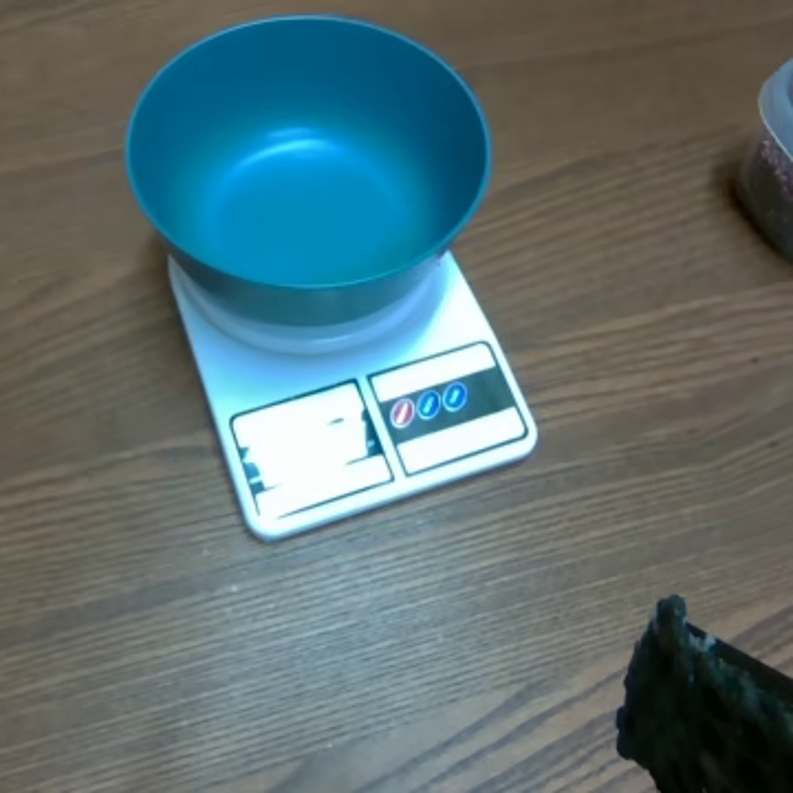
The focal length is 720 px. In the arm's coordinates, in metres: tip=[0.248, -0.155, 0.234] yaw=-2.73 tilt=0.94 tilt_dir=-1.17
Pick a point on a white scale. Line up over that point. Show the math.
White scale: at (371, 408)
Where the gripper would land: (282, 736)
Error right in the image: about 0.040 m
Error up in the image: about 0.149 m
Image right, in the arm's axes = (cos(yaw), sin(yaw)) = (cos(-2.73), sin(-2.73)) = (-0.916, -0.400)
Image up, in the arm's axes = (-sin(yaw), cos(yaw)) = (0.400, -0.916)
Move = error right * image right + error up * image up = 0.040 * (-0.916, -0.400) + 0.149 * (0.400, -0.916) = (0.023, -0.152) m
Goal = tip + move = (0.248, -0.155) + (0.023, -0.152) = (0.271, -0.307) m
Distance to move = sqrt(0.023^2 + (-0.152)^2) = 0.154 m
Lined up before moving (within 0.02 m)? 0.154 >= 0.02, so no
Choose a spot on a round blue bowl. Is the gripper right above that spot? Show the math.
Round blue bowl: at (311, 135)
Where the gripper would land: (282, 736)
Error right in the image: about 0.007 m
Error up in the image: about 0.304 m
Image right, in the arm's axes = (cos(yaw), sin(yaw)) = (cos(-2.73), sin(-2.73)) = (-0.916, -0.400)
Image up, in the arm's axes = (-sin(yaw), cos(yaw)) = (0.400, -0.916)
Move = error right * image right + error up * image up = 0.007 * (-0.916, -0.400) + 0.304 * (0.400, -0.916) = (0.115, -0.281) m
Goal = tip + move = (0.248, -0.155) + (0.115, -0.281) = (0.363, -0.436) m
Distance to move = sqrt(0.115^2 + (-0.281)^2) = 0.304 m
Lined up (within 0.02 m)? 0.304 >= 0.02, so no
